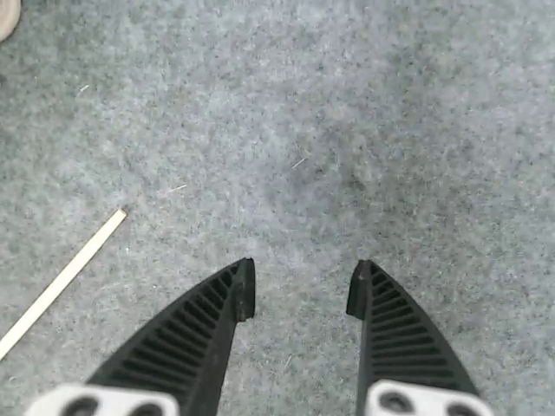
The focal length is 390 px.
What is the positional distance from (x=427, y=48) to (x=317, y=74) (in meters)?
0.051

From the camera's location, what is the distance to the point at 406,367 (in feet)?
0.275

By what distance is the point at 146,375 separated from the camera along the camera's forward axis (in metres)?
0.081

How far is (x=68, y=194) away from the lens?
176 millimetres

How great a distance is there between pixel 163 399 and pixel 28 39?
0.588 ft

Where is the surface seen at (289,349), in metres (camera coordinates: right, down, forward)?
(0.001, 0.064, 0.176)

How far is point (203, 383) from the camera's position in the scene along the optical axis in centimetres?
8.6

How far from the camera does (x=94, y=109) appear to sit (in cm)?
17.7

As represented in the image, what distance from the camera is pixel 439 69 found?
0.177 m

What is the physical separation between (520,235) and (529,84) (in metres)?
0.069

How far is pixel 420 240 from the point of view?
0.177m

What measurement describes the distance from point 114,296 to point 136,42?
11.5 cm

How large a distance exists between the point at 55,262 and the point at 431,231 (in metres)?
0.169

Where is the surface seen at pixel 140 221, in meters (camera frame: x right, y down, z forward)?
(-0.066, 0.006, 0.176)

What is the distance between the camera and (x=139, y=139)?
0.176 metres

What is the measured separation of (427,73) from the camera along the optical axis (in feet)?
0.581

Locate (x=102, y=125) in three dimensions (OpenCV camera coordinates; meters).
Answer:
(-0.083, -0.038, 0.176)
